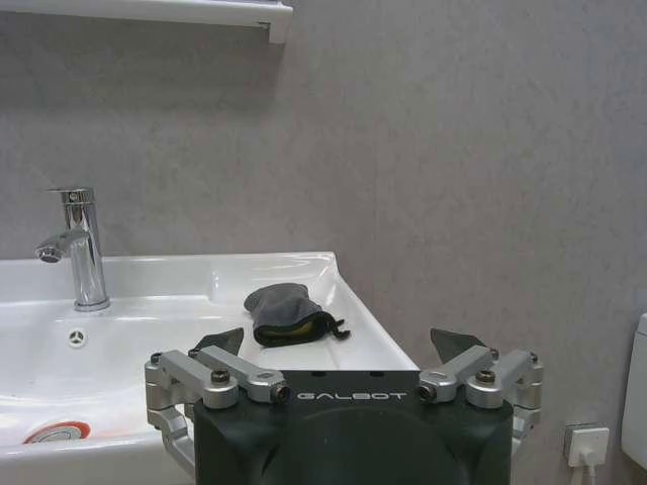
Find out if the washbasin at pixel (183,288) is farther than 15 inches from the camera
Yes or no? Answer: Yes
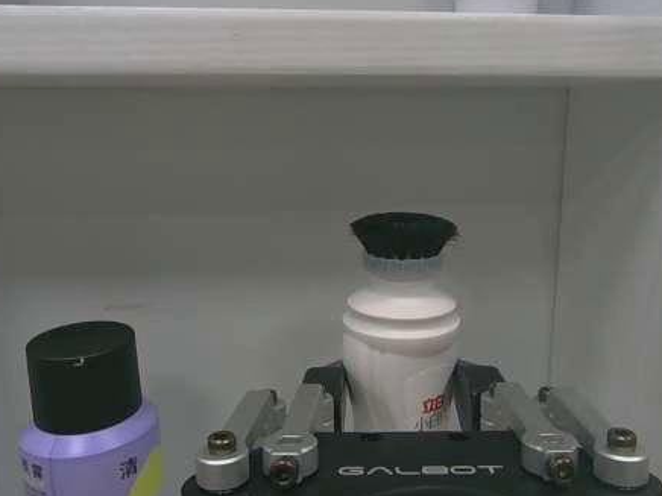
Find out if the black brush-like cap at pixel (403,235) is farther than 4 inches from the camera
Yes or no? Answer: Yes
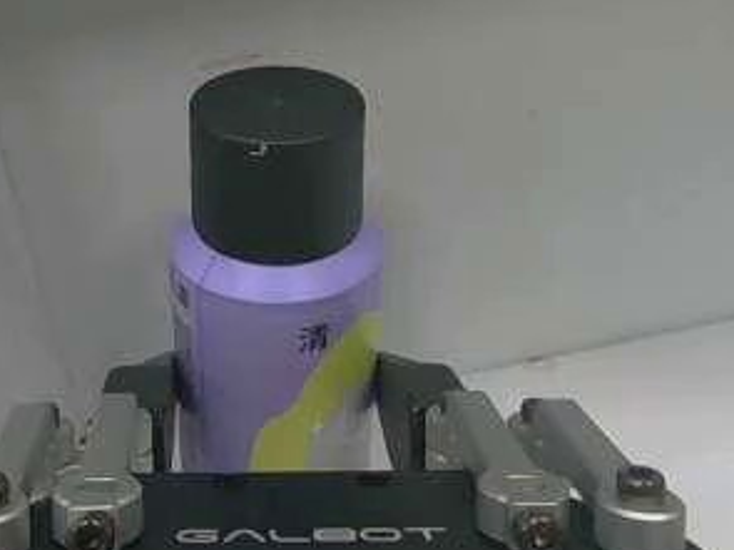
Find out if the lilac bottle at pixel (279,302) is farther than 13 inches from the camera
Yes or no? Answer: No
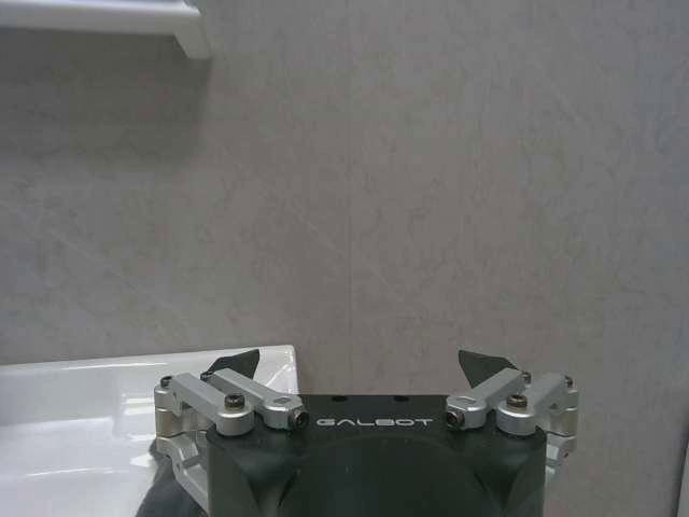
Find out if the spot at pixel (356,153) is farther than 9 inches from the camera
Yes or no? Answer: Yes
